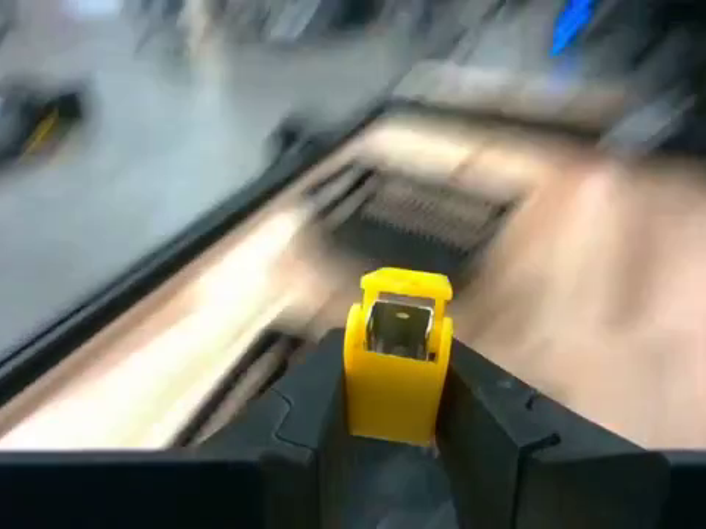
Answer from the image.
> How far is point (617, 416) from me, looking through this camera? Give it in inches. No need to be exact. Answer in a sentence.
From where the picture was taken, point (617, 416) is about 11 inches away.
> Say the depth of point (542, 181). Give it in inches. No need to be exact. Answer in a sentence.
The estimated depth of point (542, 181) from the camera is 20 inches.
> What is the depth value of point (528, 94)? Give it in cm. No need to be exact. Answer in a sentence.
Point (528, 94) appears at a camera distance of 68 centimetres.
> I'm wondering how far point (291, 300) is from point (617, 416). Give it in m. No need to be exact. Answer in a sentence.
The estimated distance from point (291, 300) to point (617, 416) is 0.23 metres.
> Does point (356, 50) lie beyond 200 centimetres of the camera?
Yes
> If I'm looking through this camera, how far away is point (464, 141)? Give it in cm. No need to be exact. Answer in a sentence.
Looking through the camera, point (464, 141) is about 59 centimetres away.
